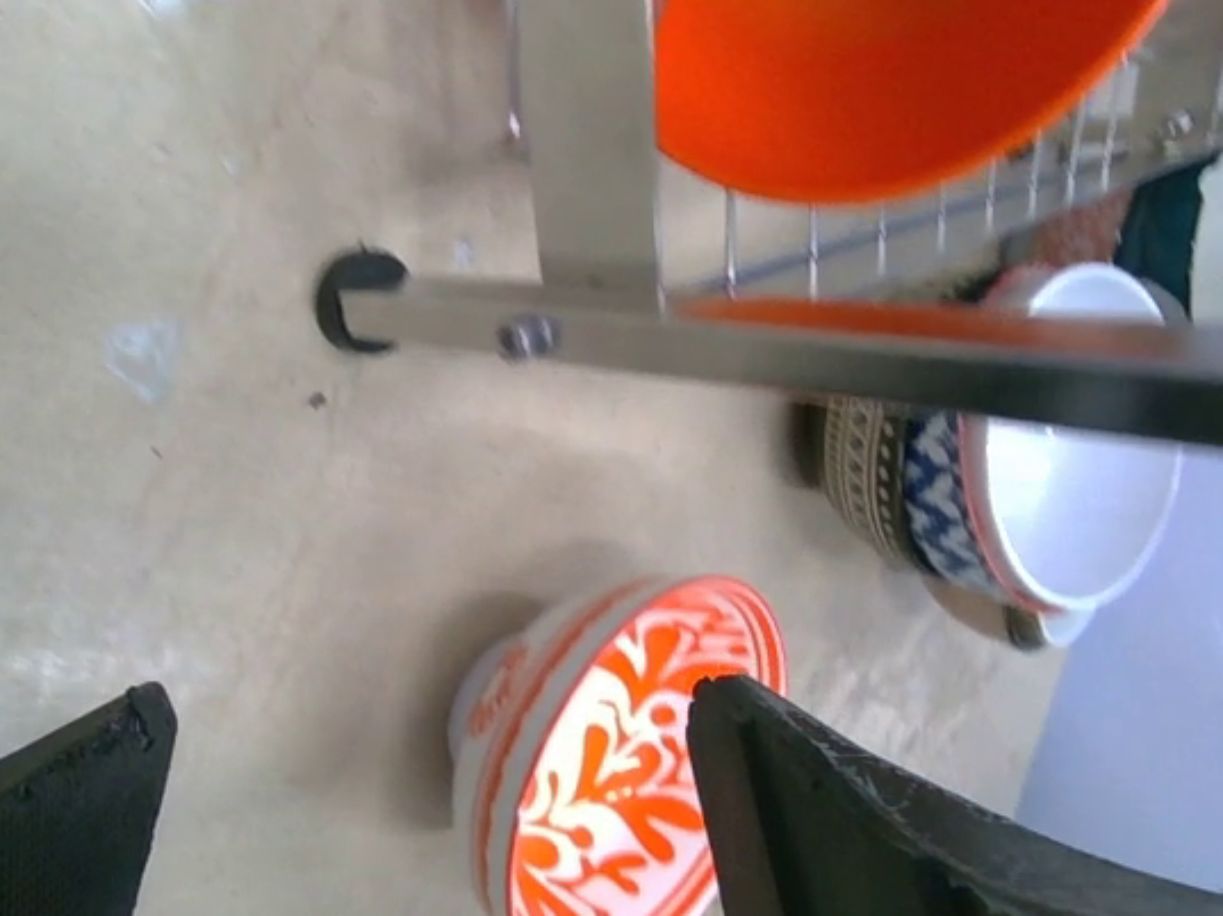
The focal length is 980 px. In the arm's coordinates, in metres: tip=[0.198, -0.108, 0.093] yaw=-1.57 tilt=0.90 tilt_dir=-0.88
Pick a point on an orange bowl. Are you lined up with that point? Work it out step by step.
Orange bowl: pixel (857, 83)
Going straight down, the gripper lands at: (179, 555)
Error right in the image: about 0.109 m
Error up in the image: about 0.095 m
Image right, in the arm's axes = (cos(yaw), sin(yaw)) = (cos(-1.57), sin(-1.57)) = (0.001, -1.000)
Image up, in the arm's axes = (-sin(yaw), cos(yaw)) = (1.000, 0.001)
Move = error right * image right + error up * image up = 0.109 * (0.001, -1.000) + 0.095 * (1.000, 0.001) = (0.095, -0.109) m
Goal = tip + move = (0.198, -0.108) + (0.095, -0.109) = (0.293, -0.217) m
Distance to move = sqrt(0.095^2 + (-0.109)^2) = 0.145 m
Lined up (within 0.02 m)? 0.145 >= 0.02, so no
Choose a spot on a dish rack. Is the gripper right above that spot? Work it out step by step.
Dish rack: pixel (757, 272)
Going straight down, the gripper lands at: (179, 555)
Error right in the image: about 0.212 m
Error up in the image: about 0.052 m
Image right, in the arm's axes = (cos(yaw), sin(yaw)) = (cos(-1.57), sin(-1.57)) = (0.001, -1.000)
Image up, in the arm's axes = (-sin(yaw), cos(yaw)) = (1.000, 0.001)
Move = error right * image right + error up * image up = 0.212 * (0.001, -1.000) + 0.052 * (1.000, 0.001) = (0.052, -0.212) m
Goal = tip + move = (0.198, -0.108) + (0.052, -0.212) = (0.250, -0.320) m
Distance to move = sqrt(0.052^2 + (-0.212)^2) = 0.218 m
Lined up (within 0.02 m)? 0.218 >= 0.02, so no
